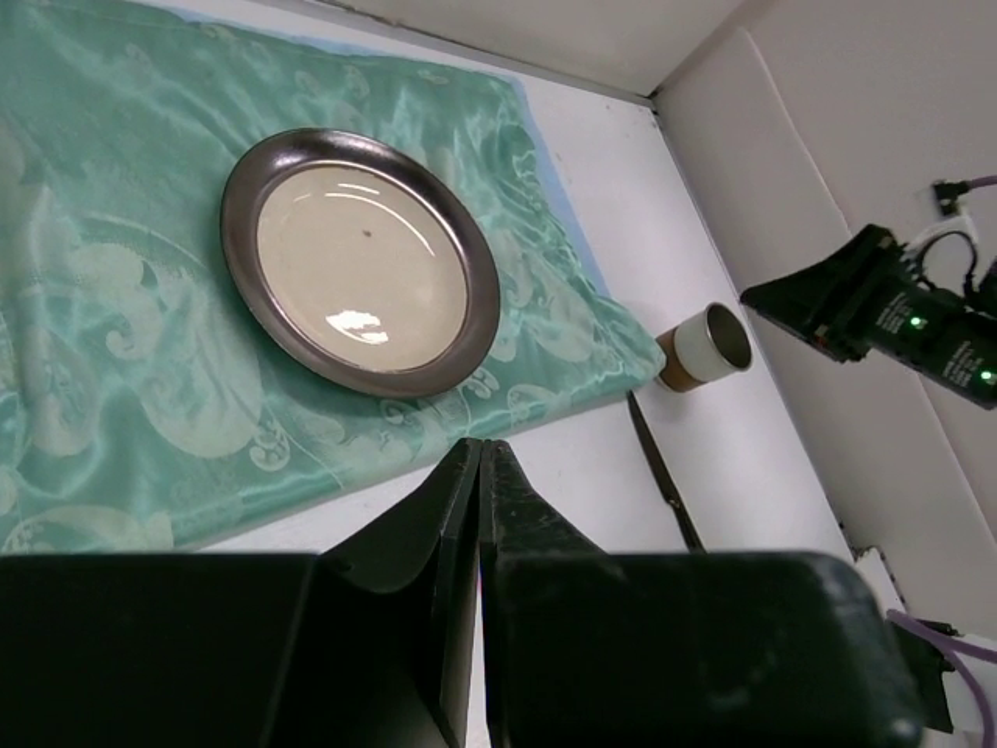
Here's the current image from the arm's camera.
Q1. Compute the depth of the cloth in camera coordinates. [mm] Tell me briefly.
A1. Depth: 343 millimeters.

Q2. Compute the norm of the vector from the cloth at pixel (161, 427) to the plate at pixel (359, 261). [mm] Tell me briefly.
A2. roughly 188 millimeters

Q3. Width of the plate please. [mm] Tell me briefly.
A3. About 219 millimeters.

